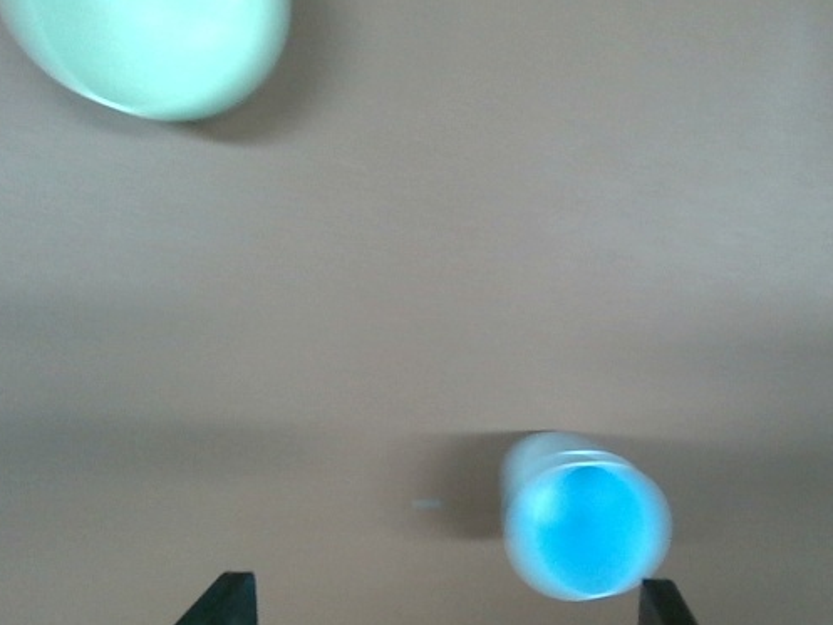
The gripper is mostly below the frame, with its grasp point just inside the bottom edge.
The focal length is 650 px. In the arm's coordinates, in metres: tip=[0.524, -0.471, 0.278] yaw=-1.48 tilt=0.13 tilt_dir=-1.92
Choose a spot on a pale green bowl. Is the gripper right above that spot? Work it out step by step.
Pale green bowl: at (155, 37)
Going straight down, the gripper lands at: (425, 400)
Offset right in the picture ~ -0.151 m
Offset up in the picture ~ 0.226 m
Picture right, in the arm's axes = (cos(yaw), sin(yaw)) = (cos(-1.48), sin(-1.48)) = (0.091, -0.996)
Picture up, in the arm's axes = (-sin(yaw), cos(yaw)) = (0.996, 0.091)
Move = offset right * picture right + offset up * picture up = -0.151 * (0.091, -0.996) + 0.226 * (0.996, 0.091) = (0.211, 0.171) m
New position = tip + move = (0.524, -0.471) + (0.211, 0.171) = (0.735, -0.300) m
Distance to move = sqrt(0.211**2 + 0.171**2) = 0.272 m
Lined up (within 0.02 m)? 0.272 >= 0.02, so no
